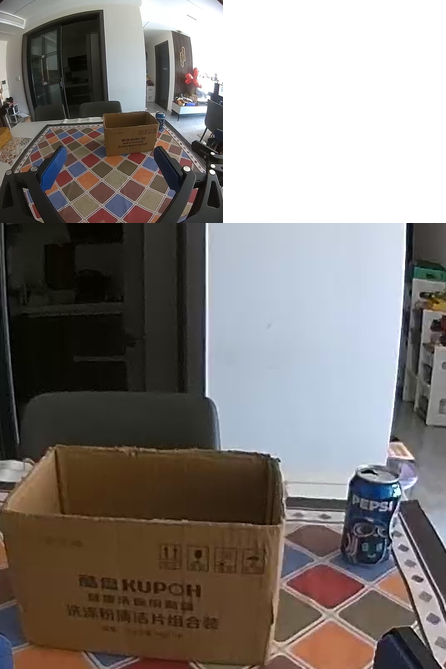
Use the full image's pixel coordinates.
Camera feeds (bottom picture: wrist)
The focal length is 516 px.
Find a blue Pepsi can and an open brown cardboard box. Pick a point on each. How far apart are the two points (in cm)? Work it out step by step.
Blue Pepsi can: pixel (371, 515), depth: about 55.7 cm
Open brown cardboard box: pixel (149, 558), depth: about 39.9 cm
Difference in the image plane: about 23.5 cm
Depth difference = 55.7 - 39.9 = 15.8 cm
Distance = sqrt(difference in the image plane^2 + depth difference^2) = sqrt(23.5^2 + 15.8^2) = 28.3 cm
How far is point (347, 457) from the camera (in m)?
1.616
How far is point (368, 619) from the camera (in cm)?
50.0
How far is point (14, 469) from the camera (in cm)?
87.0
